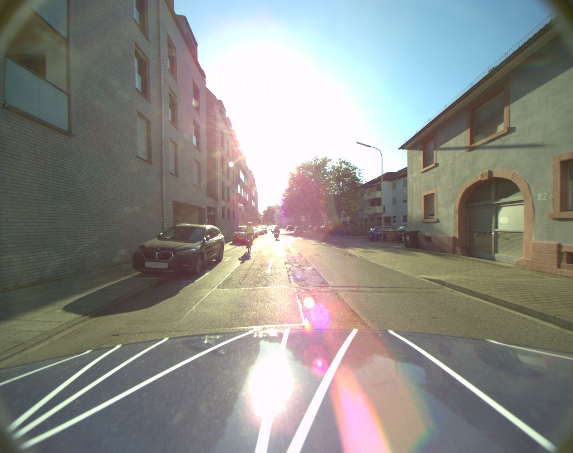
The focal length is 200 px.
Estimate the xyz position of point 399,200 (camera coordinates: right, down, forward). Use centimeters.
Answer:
(1965, -495, 3545)

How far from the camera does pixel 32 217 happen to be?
4.92m

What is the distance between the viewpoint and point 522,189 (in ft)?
21.0

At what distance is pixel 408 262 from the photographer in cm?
863

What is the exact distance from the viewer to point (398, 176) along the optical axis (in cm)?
3479

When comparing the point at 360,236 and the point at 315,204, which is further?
the point at 315,204

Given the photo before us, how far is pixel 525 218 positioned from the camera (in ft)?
20.6

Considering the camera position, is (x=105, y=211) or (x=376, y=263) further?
(x=376, y=263)

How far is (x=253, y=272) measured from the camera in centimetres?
739

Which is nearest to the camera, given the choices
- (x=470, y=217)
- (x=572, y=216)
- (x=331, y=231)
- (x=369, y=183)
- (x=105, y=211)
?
(x=572, y=216)

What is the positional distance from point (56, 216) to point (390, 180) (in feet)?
136

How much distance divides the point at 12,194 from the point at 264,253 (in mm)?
9463

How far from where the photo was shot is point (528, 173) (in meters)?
6.22

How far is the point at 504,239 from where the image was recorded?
24.2ft

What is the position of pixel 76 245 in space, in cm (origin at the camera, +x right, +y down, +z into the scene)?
(-629, 51, 598)

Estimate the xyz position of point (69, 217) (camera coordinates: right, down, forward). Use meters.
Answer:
(-6.29, -0.31, 5.79)

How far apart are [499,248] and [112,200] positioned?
47.4 ft

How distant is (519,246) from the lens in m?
6.81

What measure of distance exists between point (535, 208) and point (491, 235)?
2.08 m

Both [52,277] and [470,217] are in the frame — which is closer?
[52,277]

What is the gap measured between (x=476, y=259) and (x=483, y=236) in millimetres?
1074

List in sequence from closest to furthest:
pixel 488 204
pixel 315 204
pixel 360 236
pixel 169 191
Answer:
pixel 488 204 → pixel 169 191 → pixel 360 236 → pixel 315 204

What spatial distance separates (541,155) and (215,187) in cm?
2067
